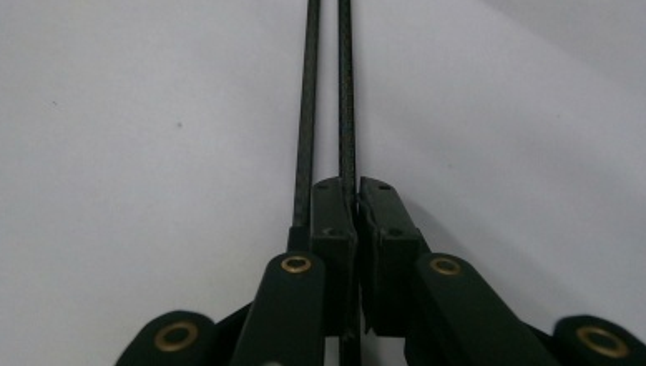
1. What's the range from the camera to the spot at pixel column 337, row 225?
7.6 cm
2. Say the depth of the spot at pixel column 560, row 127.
11.8 cm
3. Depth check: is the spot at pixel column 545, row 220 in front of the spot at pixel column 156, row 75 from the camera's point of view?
Yes
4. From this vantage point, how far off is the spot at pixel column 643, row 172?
11.3 cm
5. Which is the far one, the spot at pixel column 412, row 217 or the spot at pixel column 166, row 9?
The spot at pixel column 166, row 9
